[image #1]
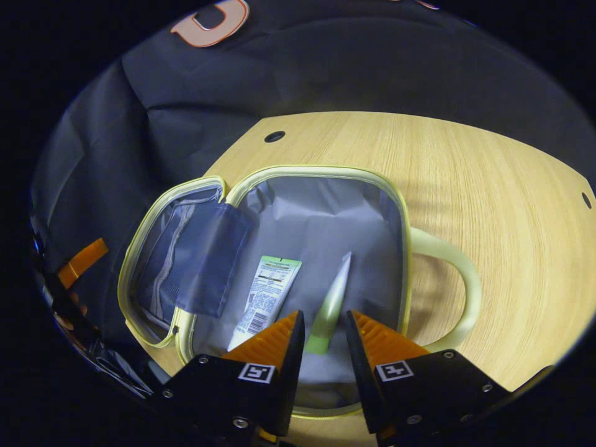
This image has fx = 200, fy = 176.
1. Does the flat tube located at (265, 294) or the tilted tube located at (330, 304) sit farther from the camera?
The flat tube
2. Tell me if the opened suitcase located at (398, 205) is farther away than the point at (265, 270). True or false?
False
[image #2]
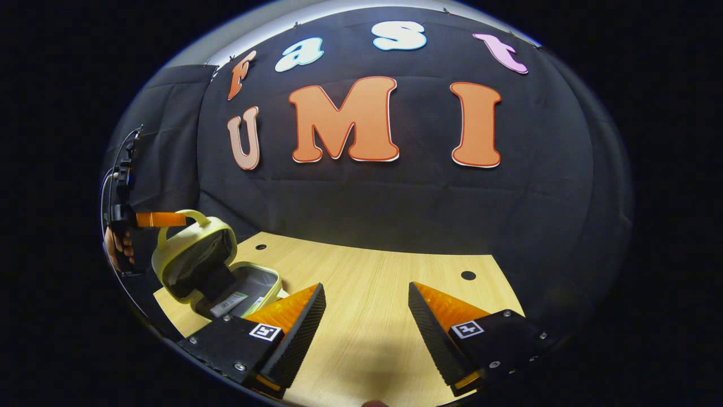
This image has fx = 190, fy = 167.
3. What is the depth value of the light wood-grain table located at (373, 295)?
467 millimetres
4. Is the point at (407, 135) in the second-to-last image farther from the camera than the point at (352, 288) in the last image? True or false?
False
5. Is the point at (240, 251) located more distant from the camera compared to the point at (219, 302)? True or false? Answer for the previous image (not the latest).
True
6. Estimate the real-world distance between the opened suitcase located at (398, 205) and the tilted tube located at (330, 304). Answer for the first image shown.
128 millimetres
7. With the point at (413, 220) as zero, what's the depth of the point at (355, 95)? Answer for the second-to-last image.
130 millimetres
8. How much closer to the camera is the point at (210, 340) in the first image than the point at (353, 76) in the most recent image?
238 millimetres
